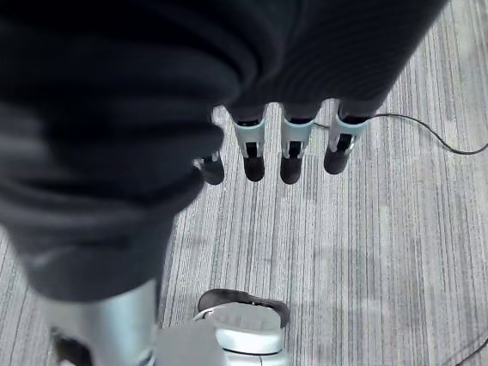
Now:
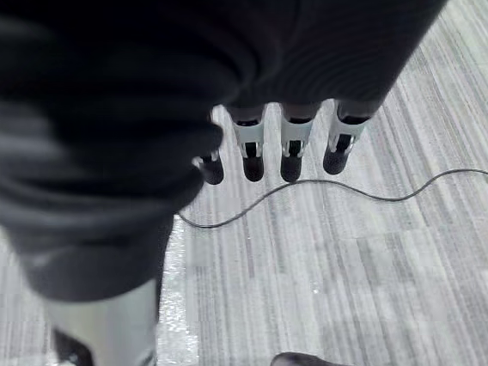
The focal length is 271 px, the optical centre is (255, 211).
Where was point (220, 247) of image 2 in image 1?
hidden
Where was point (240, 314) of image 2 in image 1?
hidden
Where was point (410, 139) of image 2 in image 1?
hidden
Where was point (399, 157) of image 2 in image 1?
hidden
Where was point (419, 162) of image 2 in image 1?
hidden
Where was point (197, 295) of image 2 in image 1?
hidden
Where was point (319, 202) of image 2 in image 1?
hidden
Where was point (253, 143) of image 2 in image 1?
on the gripper
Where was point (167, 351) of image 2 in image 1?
hidden
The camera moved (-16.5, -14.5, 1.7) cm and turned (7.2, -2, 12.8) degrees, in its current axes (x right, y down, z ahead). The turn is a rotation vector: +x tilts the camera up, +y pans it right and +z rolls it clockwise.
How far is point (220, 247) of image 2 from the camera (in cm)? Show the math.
Match in image 1: hidden, so can't triangulate
Depth by eye ≈ 64.7 cm
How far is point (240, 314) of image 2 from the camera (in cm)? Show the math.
Match in image 1: hidden, so can't triangulate
Depth by eye ≈ 60.1 cm
